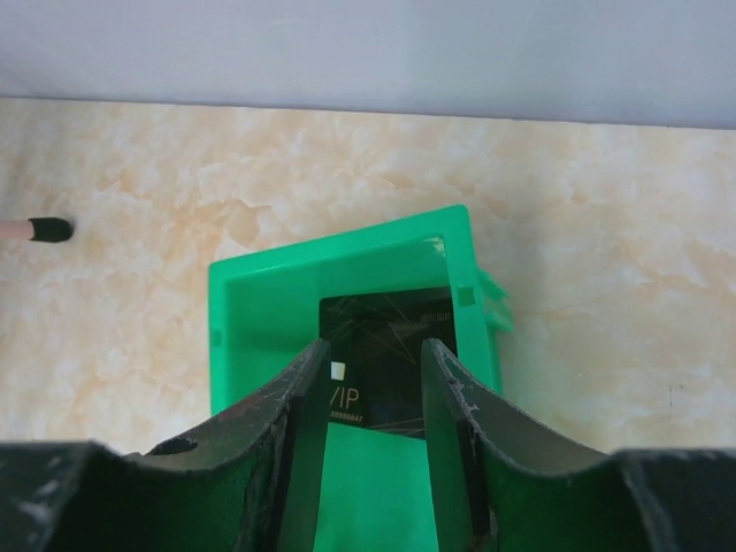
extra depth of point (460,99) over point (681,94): 2.2 in
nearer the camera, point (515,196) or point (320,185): Point (515,196)
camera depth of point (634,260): 8.9 in
